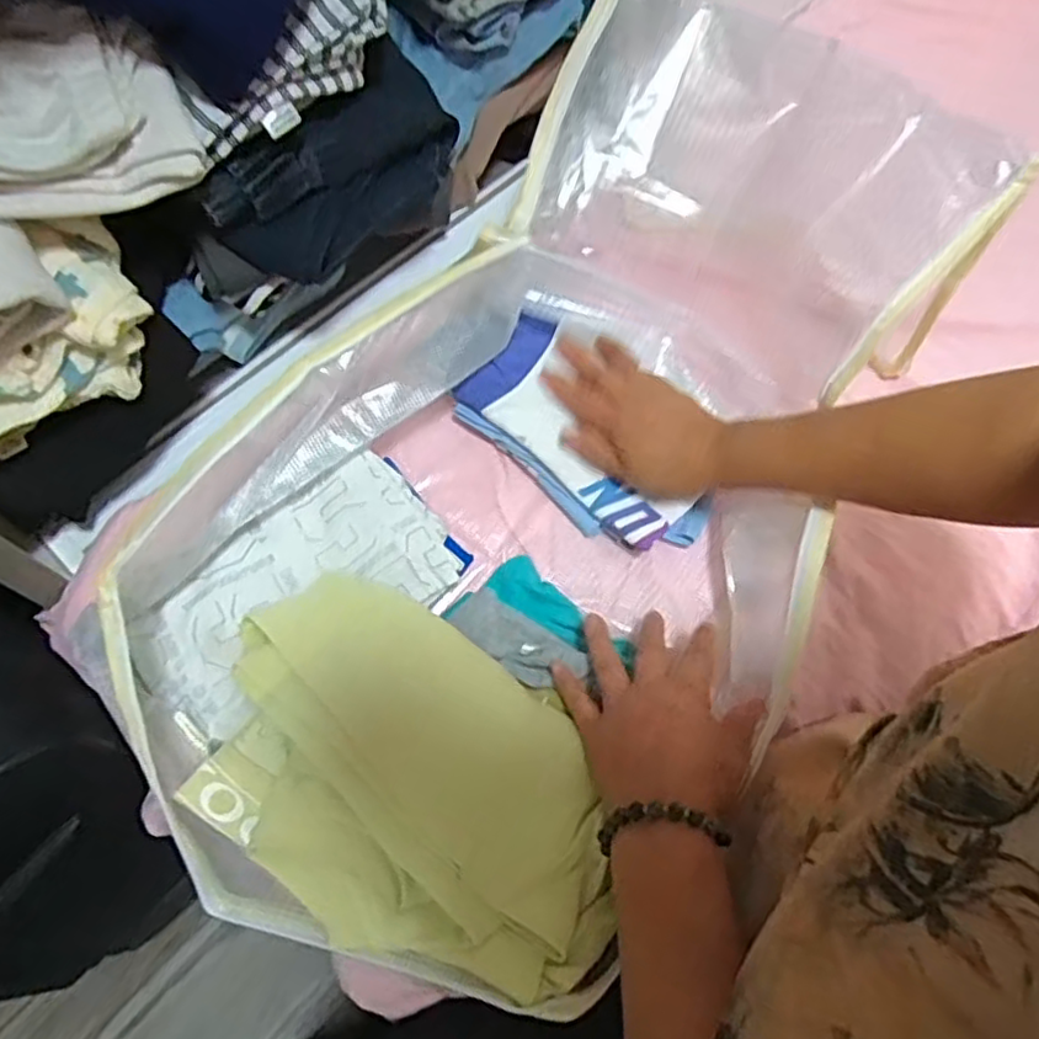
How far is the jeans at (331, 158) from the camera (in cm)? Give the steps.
Edge pixels: (222, 245), (429, 86)
Real span ≈ 20.0 cm
Span in pixels = √((429 − 222)² + (245 − 86)²) = 261 px
Focal length ≈ 750 px
Distance from the camera = focal length × real span ÷ span in pixels = 750 × 20.0 ÷ 261 = 57.5 cm
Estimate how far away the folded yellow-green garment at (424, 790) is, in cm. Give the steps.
Edge pixels: (234, 666), (616, 928)
Real span ≈ 26.3 cm
Span in pixels = √((616 − 234)² + (928 − 666)²) = 463 px
Distance from the camera = focal length × real span ÷ span in pixels = 750 × 26.3 ÷ 463 = 42.6 cm
